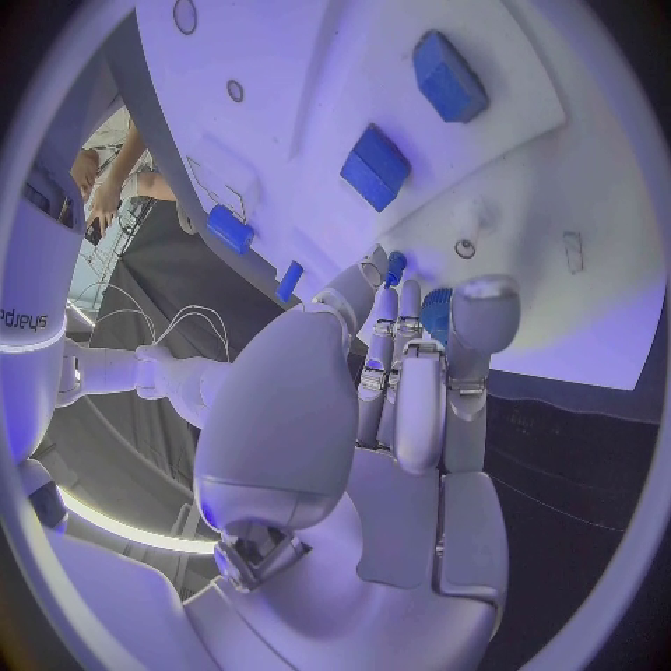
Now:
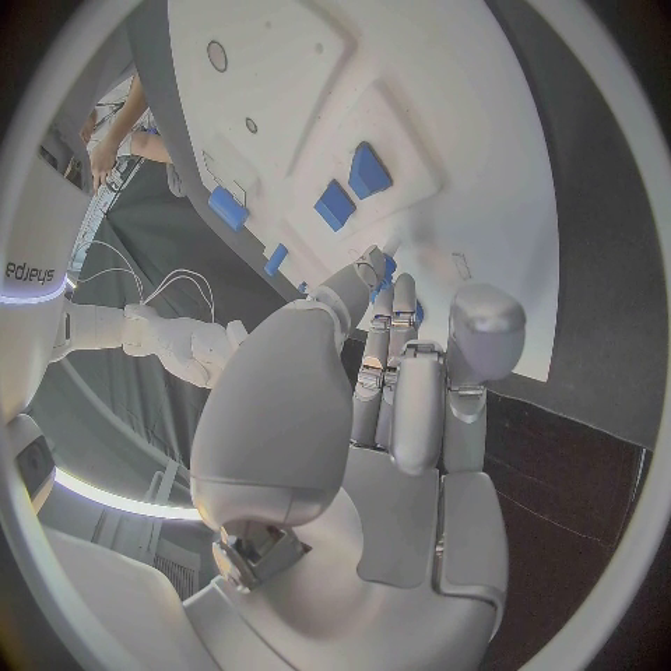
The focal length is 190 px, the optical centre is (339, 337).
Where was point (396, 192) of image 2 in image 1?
[491, 124]
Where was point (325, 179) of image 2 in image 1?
[354, 131]
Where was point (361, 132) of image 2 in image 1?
[421, 18]
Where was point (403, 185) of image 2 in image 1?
[505, 108]
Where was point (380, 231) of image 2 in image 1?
[449, 208]
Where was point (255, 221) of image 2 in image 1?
[262, 240]
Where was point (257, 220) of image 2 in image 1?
[265, 238]
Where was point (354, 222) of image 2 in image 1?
[407, 198]
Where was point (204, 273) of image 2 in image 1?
[221, 307]
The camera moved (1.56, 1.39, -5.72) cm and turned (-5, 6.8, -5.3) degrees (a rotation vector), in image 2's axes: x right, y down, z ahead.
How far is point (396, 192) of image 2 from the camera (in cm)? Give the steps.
In image 1: (491, 124)
Lens distortion: too large to triangulate
Depth ≈ 9.0 cm
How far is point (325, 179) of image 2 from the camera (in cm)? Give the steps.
In image 1: (354, 131)
Lens distortion: too large to triangulate
Depth ≈ 11.5 cm
